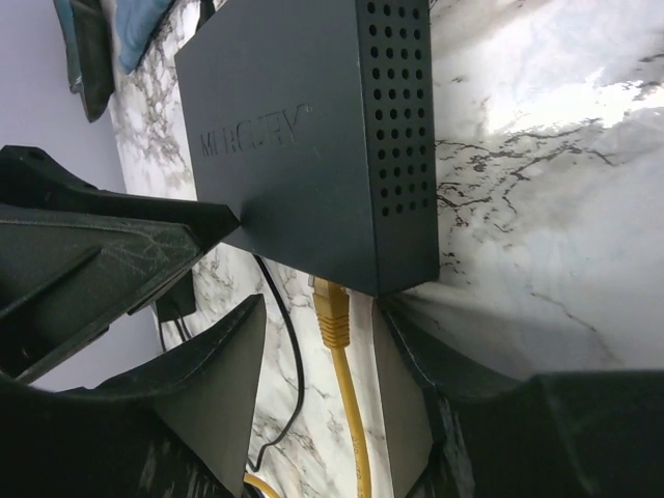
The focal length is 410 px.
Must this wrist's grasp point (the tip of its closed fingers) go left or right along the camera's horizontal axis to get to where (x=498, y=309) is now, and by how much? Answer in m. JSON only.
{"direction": "right", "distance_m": 0.050}

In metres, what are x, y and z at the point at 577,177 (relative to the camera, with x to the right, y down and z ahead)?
(0.052, -0.016, 0.086)

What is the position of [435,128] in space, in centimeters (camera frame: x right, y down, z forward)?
(2.8, -3.5, 11.5)

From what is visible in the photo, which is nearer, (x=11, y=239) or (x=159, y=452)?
(x=159, y=452)

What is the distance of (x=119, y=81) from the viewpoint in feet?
1.618

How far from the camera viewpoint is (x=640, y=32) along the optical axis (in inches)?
2.85

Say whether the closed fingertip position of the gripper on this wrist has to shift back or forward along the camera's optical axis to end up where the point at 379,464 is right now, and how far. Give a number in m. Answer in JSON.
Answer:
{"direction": "forward", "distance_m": 0.029}

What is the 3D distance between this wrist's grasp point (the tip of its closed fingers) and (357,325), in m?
0.028

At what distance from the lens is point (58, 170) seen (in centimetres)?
20.3

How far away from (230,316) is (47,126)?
2.137ft

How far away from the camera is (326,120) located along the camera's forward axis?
0.375 feet

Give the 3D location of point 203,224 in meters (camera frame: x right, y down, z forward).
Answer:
(-0.060, -0.012, 0.188)

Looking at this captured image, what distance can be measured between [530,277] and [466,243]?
0.066 ft

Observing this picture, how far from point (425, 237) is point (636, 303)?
0.053m

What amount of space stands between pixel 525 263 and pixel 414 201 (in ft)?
0.109

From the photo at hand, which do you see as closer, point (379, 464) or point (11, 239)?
point (11, 239)

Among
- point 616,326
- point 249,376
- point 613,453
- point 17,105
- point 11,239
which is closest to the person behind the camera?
point 613,453

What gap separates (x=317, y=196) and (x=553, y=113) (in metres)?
0.066

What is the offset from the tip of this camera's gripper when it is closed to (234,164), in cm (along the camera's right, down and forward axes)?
(-3.7, -5.7, 2.7)

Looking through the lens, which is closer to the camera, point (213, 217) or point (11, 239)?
point (11, 239)

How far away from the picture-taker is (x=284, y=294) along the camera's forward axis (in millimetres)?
223

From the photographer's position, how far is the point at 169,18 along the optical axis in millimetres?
289

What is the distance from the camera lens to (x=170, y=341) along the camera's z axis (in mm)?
584

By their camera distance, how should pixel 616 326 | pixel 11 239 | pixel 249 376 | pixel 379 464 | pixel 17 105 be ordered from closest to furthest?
pixel 616 326
pixel 249 376
pixel 11 239
pixel 379 464
pixel 17 105

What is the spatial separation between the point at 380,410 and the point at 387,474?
31mm

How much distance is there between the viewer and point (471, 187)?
109 mm

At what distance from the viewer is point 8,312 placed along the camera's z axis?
0.141m
